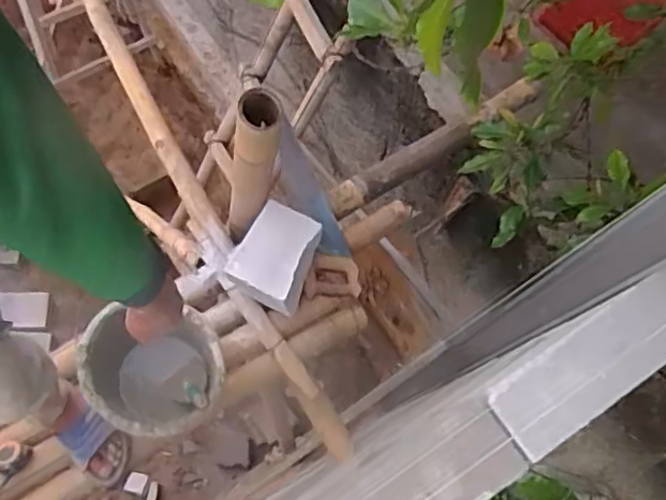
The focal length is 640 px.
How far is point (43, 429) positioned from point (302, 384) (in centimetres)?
55.7

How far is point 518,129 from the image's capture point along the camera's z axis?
1.361 metres

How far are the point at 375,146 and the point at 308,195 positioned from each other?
3.591 feet

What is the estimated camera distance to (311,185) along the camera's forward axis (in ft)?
5.119

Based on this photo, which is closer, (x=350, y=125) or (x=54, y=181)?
(x=54, y=181)

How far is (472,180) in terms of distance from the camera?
1.869m

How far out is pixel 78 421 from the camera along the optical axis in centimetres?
127.3

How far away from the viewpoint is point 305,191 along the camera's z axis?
5.135 feet

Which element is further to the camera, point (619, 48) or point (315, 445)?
point (315, 445)

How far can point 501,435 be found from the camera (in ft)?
2.542

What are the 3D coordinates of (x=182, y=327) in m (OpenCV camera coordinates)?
(-0.289, 0.149, 1.209)

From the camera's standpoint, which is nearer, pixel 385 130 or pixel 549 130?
pixel 549 130

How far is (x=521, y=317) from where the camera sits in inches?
57.87

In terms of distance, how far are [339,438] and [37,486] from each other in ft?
2.135

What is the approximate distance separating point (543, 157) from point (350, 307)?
51.9cm

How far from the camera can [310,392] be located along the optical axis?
1.422 meters

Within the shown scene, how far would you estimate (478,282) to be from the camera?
2.284 metres

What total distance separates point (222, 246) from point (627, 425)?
122.6 centimetres

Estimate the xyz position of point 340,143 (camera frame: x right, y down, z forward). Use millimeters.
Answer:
(29, -461, 2790)

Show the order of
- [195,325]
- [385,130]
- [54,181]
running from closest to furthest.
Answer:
[54,181] → [195,325] → [385,130]

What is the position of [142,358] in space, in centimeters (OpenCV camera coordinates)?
(-40.4, 23.0, 132.5)

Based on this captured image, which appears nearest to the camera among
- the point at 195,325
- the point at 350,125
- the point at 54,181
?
the point at 54,181

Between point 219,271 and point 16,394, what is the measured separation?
683 millimetres
